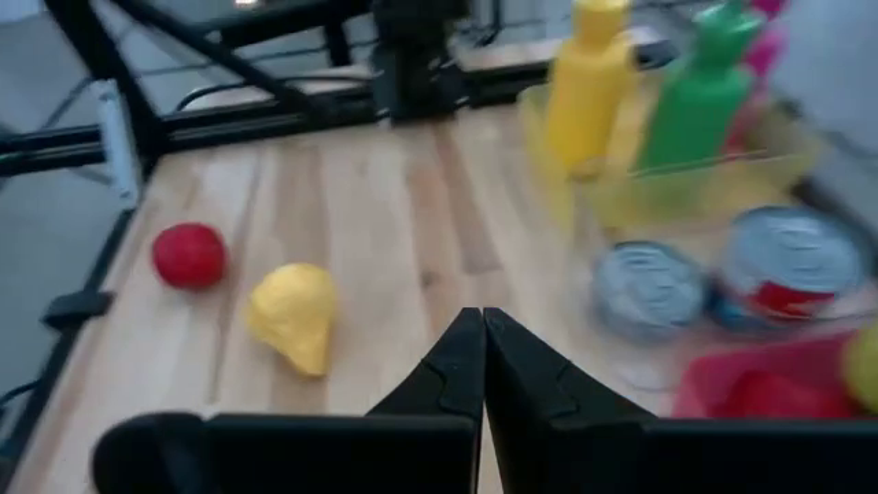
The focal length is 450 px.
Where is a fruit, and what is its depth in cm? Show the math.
Position in the image: (187, 246)
Edge pixels: (189, 222), (189, 288)
Apparent span = 288 - 222 = 66 px
Physical span ≈ 6.2 cm
Depth = focal length * physical span / apparent span = 450 * 6.2 / 66 = 42.3 cm
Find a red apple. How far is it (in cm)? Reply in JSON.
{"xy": [766, 397], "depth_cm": 27.4}
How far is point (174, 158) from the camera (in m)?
0.592
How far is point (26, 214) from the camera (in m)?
0.536
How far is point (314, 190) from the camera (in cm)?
53.1
